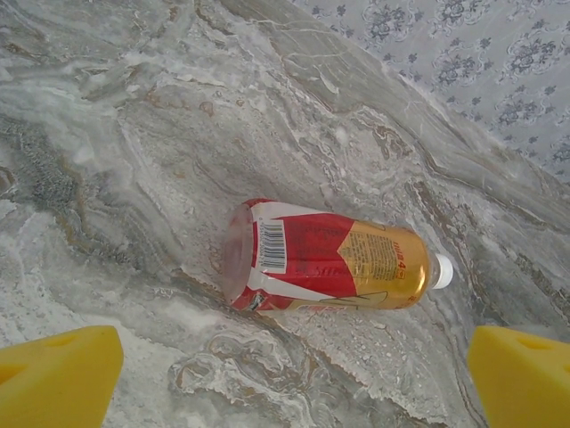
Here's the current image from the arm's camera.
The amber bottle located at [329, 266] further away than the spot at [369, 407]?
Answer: No
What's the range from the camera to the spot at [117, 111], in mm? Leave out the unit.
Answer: 270
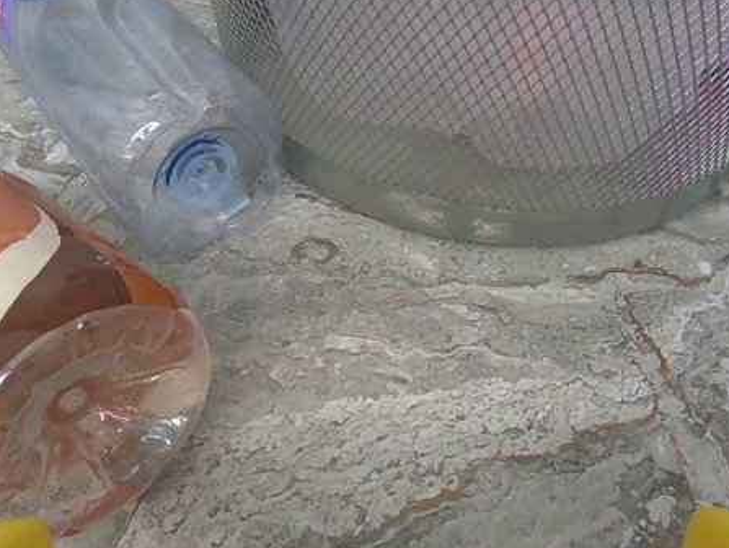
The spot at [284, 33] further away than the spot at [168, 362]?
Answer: Yes
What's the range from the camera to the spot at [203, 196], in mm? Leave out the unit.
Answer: 189
